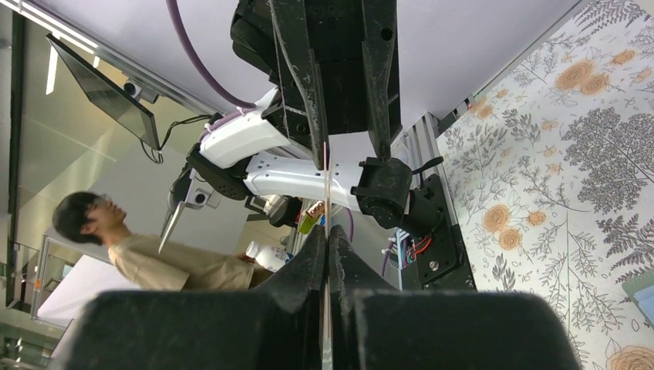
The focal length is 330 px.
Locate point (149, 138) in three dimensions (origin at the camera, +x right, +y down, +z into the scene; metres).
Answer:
(-0.422, -0.118, 0.773)

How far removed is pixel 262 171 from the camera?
530 mm

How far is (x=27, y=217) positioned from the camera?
11.914 feet

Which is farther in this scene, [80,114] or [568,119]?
[80,114]

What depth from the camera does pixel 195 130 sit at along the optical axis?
825 mm

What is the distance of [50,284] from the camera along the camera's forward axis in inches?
99.34

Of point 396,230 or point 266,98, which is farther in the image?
point 396,230

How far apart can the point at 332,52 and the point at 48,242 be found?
2.298m

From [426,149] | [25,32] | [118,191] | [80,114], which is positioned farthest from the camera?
[80,114]

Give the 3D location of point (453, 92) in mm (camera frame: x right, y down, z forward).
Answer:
(264, -205, 710)

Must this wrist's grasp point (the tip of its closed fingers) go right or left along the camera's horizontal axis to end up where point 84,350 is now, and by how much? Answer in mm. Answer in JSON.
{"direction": "left", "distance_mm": 22}

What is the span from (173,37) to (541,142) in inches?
27.44

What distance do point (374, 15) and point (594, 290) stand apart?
312mm

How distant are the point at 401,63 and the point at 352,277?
2.208 ft

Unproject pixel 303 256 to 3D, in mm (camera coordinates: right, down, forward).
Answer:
(-8, 21, 102)

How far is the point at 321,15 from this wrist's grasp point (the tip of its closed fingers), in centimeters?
12.8

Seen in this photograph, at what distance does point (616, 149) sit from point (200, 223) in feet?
7.550

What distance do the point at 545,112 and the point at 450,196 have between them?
177 mm

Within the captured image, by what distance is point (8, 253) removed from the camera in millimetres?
3743

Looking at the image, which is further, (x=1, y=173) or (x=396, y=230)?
(x=1, y=173)

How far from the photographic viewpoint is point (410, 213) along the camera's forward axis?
0.499m

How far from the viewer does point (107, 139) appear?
2.920m

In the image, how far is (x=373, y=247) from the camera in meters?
0.663

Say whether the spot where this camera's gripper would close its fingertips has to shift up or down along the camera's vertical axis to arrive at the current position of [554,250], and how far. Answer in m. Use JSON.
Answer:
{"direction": "down", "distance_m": 0.047}

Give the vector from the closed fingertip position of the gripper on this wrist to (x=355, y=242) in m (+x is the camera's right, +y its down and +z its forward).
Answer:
(0.058, 0.100, 0.587)

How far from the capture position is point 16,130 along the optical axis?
9.377ft

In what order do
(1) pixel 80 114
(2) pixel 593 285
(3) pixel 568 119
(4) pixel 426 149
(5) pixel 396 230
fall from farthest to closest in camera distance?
1. (1) pixel 80 114
2. (4) pixel 426 149
3. (5) pixel 396 230
4. (3) pixel 568 119
5. (2) pixel 593 285
